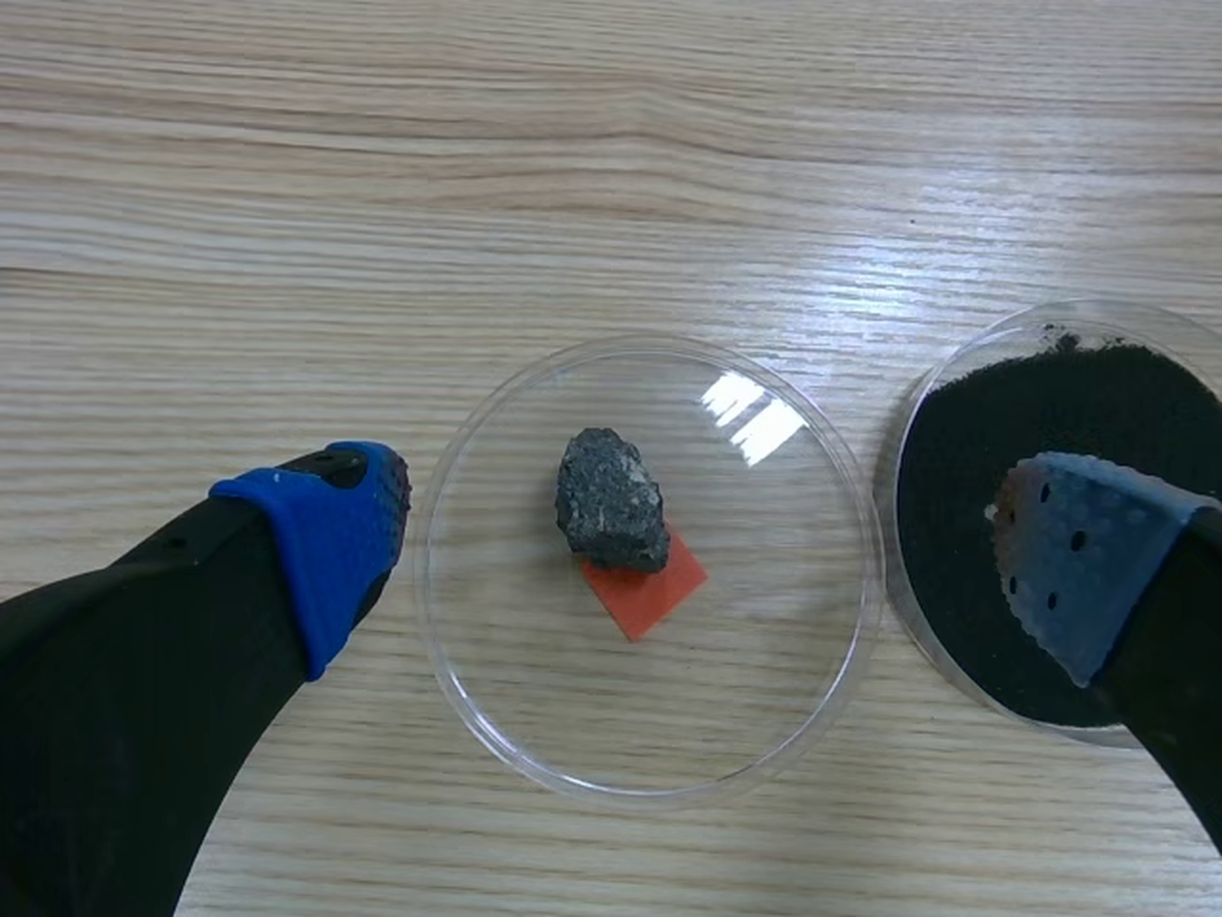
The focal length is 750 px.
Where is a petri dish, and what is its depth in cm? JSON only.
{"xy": [676, 717], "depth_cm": 15.5}
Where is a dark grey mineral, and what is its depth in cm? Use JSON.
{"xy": [608, 501], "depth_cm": 13.7}
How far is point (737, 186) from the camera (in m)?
0.171
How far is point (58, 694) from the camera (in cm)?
5.6
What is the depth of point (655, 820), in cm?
15.2
